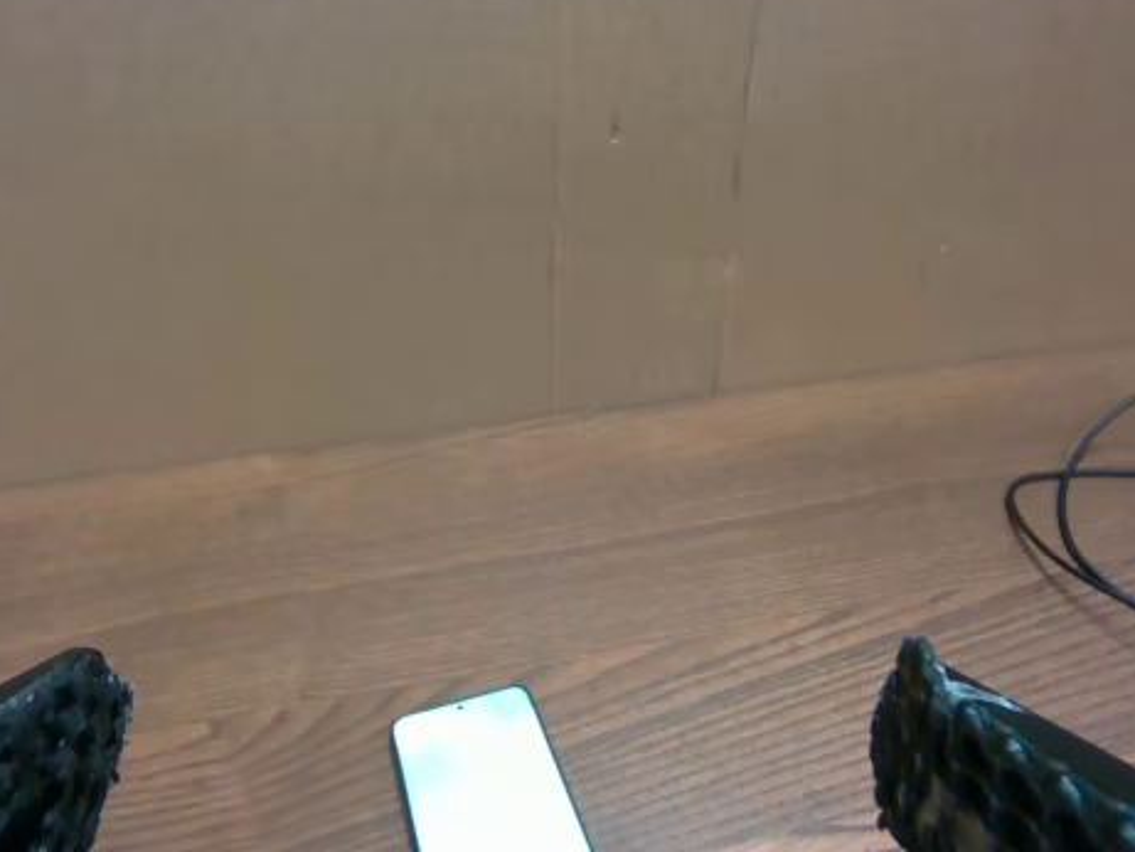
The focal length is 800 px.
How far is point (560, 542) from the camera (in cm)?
54.3
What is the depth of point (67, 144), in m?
0.51
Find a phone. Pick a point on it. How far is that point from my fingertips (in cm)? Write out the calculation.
Where the fingertips would meet: pixel (500, 693), depth ≈ 9.5 cm
Phone: pixel (488, 799), depth ≈ 37.7 cm
Forward = object depth - fingertip depth = 37.7 - 9.5 = 28.2 cm
Right of the fingertips ≈ -0.9 cm
Down from the fingertips ≈ 15.0 cm
Total distance = √(forward² + right² + down²) = √(28.2² + (-0.9)² + 15.0²) = 32.0 cm
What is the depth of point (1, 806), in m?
0.08
